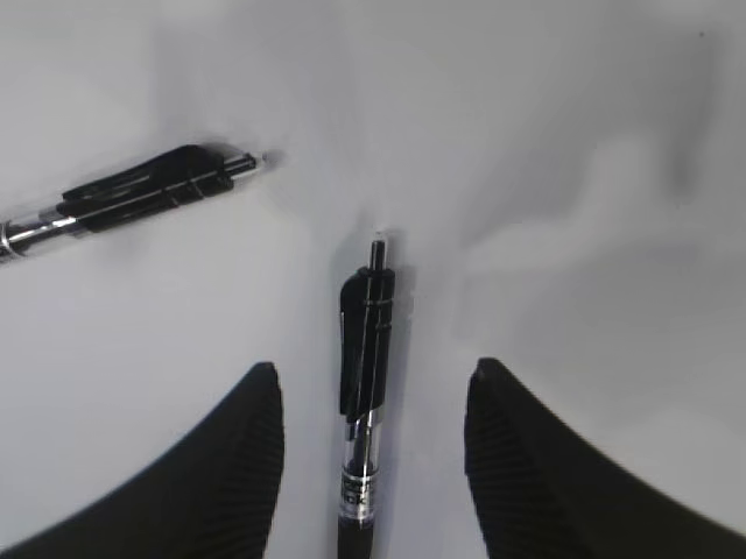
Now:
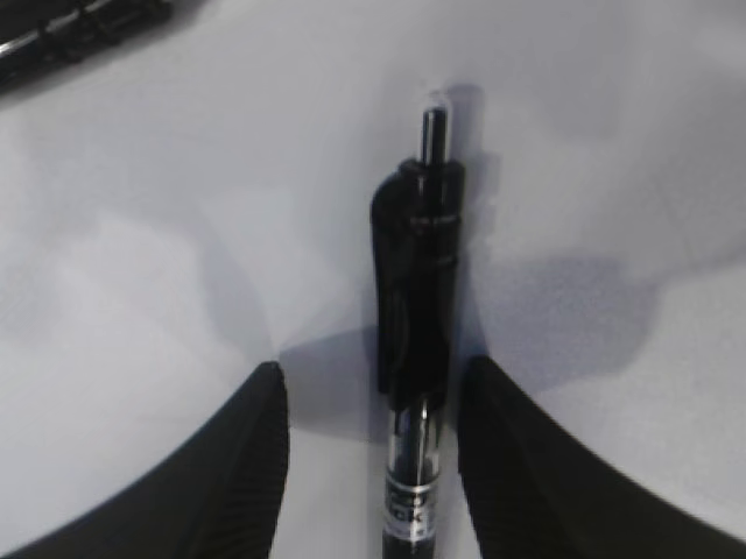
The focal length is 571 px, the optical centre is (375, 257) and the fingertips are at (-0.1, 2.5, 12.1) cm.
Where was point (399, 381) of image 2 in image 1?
[352, 405]
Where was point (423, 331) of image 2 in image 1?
[369, 367]
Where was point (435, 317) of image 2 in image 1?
[376, 359]
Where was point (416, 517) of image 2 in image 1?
[361, 501]
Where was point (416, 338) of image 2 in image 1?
[365, 372]
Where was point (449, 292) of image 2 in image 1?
[385, 345]
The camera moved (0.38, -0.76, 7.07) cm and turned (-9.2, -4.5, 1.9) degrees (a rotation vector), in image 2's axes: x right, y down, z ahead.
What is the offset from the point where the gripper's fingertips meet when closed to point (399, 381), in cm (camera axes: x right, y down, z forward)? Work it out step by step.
Match in image 1: (352, 405)
Lens distortion: small
Corrected for the turn = (352, 405) rotated by (9.2, 4.5, -1.9) degrees = (400, 310)
Parallax in y = 310 - 381 = -71 px
Pixels from centre = 310 - 257 = 53 px
Depth = (focal length · move down - pixels from centre · move ahead) / parallax = (571 · (-0.76) - 53 · 7.07) / (-71) = (-433.96 - 374.71) / (-71) = -808.67 / (-71) = 11.4 cm
Right of the camera = (x - centre x) · depth / focal length = (399 - 375) · 11.4 / 571 = 0.5 cm
Down from the camera = (y - centre y) · depth / focal length = (381 - 257) · 11.4 / 571 = 2.5 cm
From the fingertips = (right, down, depth) - fingertips = (0.5, 2.5, 11.4) - (-0.1, 2.5, 12.1) = (0.6, 0.0, -0.7) cm
Between the fingers? yes
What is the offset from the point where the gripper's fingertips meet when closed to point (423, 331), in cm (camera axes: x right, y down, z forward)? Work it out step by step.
Match in image 1: (369, 367)
Lens distortion: small
Corrected for the turn = (369, 367) rotated by (9.2, 4.5, -1.9) degrees = (416, 274)
Parallax in y = 274 - 331 = -57 px
Pixels from centre = 274 - 257 = 17 px
Depth = (focal length · move down - pixels from centre · move ahead) / parallax = (571 · (-0.76) - 17 · 7.07) / (-57) = (-433.96 - 120.19) / (-57) = -554.15 / (-57) = 9.7 cm
Right of the camera = (x - centre x) · depth / focal length = (423 - 375) · 9.7 / 571 = 0.8 cm
Down from the camera = (y - centre y) · depth / focal length = (331 - 257) · 9.7 / 571 = 1.3 cm
From the fingertips = (right, down, depth) - fingertips = (0.8, 1.3, 9.7) - (-0.1, 2.5, 12.1) = (0.9, -1.2, -2.4) cm
Between the fingers? no
